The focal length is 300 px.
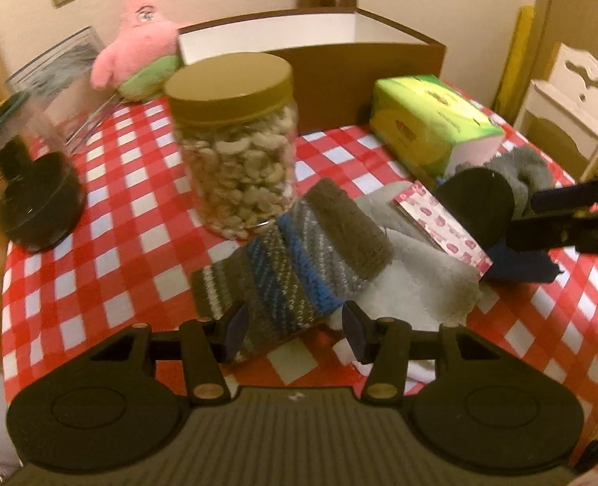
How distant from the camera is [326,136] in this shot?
1.170ft

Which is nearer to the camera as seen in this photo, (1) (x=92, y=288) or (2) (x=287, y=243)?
(2) (x=287, y=243)

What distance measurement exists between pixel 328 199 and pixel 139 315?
0.594 ft

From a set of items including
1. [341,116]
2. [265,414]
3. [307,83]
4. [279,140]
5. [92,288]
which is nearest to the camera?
[265,414]

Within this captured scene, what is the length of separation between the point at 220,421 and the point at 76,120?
0.51 metres

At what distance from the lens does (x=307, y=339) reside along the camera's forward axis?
21.1 cm

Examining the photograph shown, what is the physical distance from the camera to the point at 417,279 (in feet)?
0.62

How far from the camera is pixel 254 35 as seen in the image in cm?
42.2

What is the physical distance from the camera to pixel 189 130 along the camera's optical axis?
17.9 cm

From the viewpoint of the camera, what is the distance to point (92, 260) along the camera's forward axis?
0.25m

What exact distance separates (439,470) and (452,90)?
375 mm

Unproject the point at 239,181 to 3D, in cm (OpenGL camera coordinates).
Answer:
(-4.5, 4.5, -21.5)

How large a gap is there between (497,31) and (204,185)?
1.55 metres

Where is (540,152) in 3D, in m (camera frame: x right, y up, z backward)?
(0.404, 0.148, -0.354)

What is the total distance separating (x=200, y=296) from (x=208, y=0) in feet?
1.94

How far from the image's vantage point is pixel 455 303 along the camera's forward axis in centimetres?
17.6

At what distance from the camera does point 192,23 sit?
0.46 meters

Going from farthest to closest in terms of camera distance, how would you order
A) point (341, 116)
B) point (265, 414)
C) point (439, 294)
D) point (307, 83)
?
point (341, 116), point (307, 83), point (439, 294), point (265, 414)

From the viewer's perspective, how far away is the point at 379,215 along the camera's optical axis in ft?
0.72

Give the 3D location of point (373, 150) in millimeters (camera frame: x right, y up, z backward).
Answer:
(90, 111, -339)

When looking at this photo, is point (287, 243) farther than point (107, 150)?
No

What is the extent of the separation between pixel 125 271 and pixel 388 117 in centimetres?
32.3

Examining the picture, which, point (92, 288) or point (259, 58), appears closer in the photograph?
point (259, 58)
